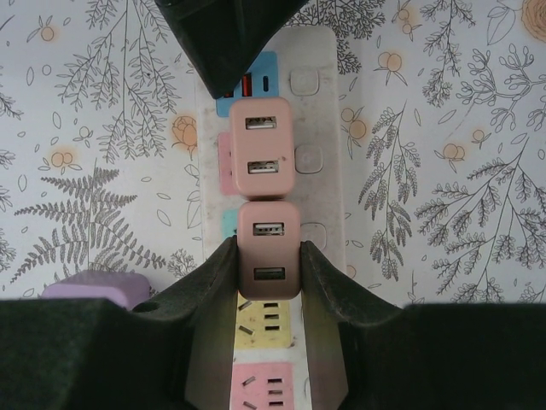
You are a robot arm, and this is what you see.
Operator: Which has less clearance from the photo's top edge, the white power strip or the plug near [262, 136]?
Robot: the white power strip
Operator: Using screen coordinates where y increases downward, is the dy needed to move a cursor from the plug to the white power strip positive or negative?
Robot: negative
